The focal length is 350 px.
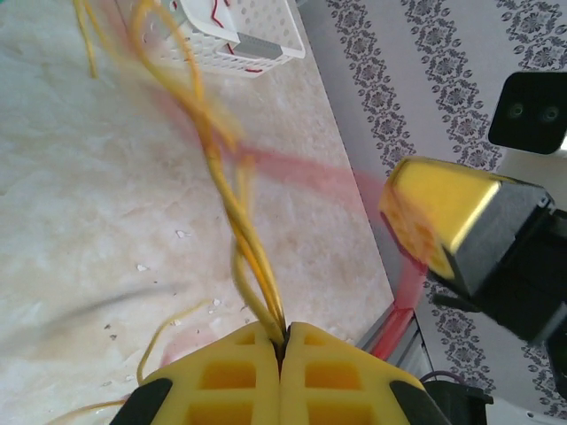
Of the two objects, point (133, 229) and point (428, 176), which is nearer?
point (428, 176)

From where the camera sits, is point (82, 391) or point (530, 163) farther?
point (82, 391)

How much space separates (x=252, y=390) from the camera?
0.200 ft

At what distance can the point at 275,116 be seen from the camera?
0.507 metres

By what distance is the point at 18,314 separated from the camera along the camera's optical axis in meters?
0.208

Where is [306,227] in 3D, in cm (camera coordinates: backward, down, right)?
(-49.0, 1.6, 4.0)

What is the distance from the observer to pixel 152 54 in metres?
0.331

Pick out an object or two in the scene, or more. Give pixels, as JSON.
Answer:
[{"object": "yellow cables", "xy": [240, 229]}]

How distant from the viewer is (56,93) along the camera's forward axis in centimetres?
26.3

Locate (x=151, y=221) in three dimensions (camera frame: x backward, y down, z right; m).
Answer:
(-0.298, 0.005, -0.108)

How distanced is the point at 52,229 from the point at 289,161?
330 millimetres

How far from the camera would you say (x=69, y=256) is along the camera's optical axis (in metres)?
0.239

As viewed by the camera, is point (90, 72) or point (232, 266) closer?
point (90, 72)

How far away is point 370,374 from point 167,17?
32.8 cm

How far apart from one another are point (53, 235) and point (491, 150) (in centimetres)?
66.0

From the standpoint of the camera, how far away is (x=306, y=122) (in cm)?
58.4

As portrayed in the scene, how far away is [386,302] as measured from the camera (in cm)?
63.1

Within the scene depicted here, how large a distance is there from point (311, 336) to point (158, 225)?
0.247m
